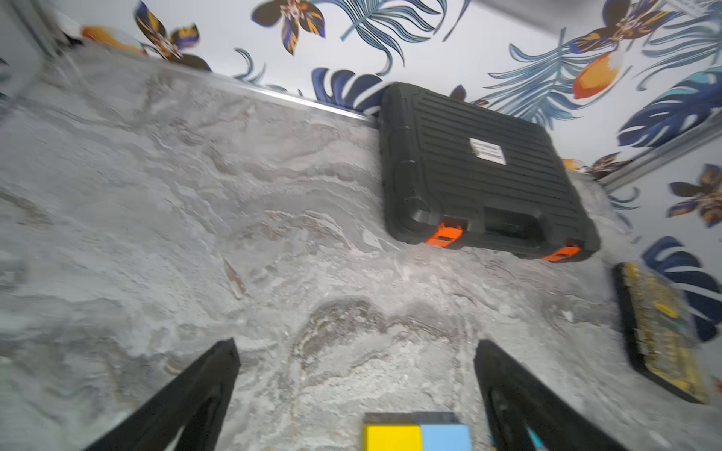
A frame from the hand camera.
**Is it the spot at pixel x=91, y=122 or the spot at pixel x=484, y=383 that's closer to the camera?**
The spot at pixel x=484, y=383.

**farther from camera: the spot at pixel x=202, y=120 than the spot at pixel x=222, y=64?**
No.

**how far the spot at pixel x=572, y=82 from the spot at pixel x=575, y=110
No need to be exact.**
80 mm.

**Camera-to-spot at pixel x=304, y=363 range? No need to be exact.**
277 mm.

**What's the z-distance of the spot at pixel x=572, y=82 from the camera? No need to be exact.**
483 mm.

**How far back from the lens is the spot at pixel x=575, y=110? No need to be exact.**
535 mm.

